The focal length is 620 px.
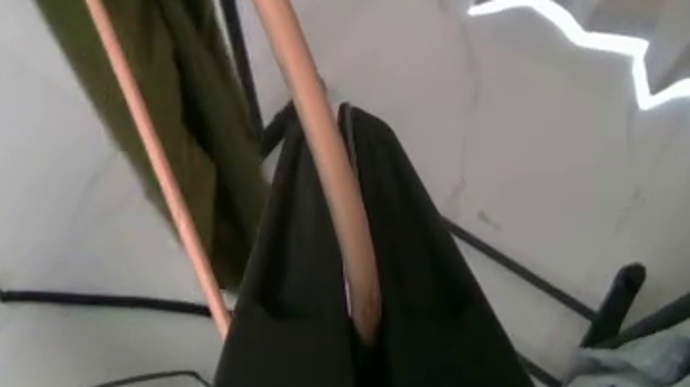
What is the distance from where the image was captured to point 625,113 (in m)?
1.35

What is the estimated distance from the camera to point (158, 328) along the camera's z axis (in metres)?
1.16

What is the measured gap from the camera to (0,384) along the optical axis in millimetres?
1098

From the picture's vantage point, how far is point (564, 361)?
1.13 m

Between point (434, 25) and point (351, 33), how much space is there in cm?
19.4

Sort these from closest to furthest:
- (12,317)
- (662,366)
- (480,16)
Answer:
(662,366) < (12,317) < (480,16)

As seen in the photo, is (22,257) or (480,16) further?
(480,16)

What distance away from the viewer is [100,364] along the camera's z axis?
3.678 ft

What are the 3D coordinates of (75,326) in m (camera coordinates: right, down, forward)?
(-0.514, 0.254, 1.150)

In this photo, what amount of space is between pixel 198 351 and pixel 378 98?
645 millimetres

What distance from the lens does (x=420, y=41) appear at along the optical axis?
1.43m

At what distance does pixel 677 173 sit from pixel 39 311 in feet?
4.24

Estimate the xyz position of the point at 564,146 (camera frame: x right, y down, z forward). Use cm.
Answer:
(45.1, -10.1, 131.9)

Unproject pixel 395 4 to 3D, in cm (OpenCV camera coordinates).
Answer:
(12.2, -46.0, 147.9)

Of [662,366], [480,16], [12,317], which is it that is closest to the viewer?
[662,366]

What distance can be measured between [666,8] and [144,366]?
1.24m

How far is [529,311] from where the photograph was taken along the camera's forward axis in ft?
3.84

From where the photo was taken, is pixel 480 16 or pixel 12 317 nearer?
pixel 12 317

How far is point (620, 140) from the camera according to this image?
52.18 inches

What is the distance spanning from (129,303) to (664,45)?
1.20m

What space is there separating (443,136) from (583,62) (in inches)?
14.92

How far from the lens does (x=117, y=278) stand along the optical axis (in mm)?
1190
